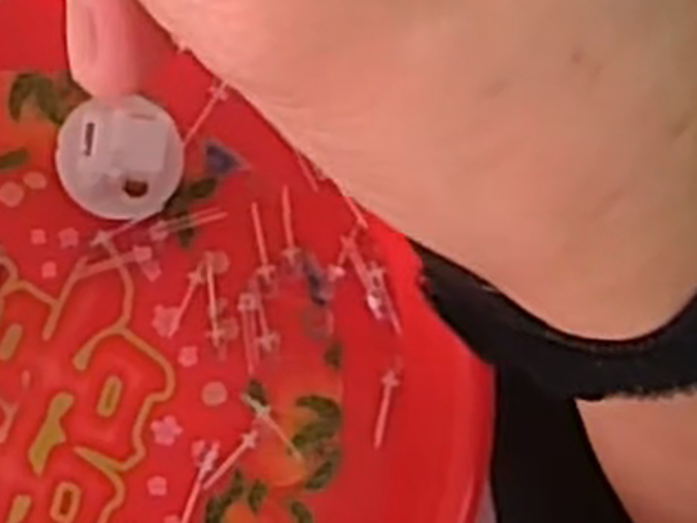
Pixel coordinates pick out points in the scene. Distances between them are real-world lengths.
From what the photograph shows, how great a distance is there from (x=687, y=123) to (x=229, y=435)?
22.3cm

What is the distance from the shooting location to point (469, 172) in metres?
0.149

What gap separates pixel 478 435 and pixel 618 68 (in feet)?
0.693

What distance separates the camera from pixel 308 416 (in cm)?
36.3

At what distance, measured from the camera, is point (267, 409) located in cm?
35.9

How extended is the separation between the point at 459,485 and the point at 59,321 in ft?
0.371

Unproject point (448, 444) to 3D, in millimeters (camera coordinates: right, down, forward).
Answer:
(26, 47, 349)

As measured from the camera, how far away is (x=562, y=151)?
5.88 inches

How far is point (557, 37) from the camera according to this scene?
143mm

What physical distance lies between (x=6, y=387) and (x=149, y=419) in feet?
0.130

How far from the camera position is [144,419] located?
0.355m

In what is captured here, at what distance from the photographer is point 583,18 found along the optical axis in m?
0.143

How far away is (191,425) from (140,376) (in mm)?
19

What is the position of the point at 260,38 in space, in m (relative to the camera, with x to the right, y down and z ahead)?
(-0.009, -0.022, 0.138)

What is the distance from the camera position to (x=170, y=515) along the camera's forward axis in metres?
0.355

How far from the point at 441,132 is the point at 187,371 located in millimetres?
223

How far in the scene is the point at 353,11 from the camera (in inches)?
5.37

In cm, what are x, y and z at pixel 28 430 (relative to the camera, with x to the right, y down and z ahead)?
(-8.6, 4.5, 34.9)
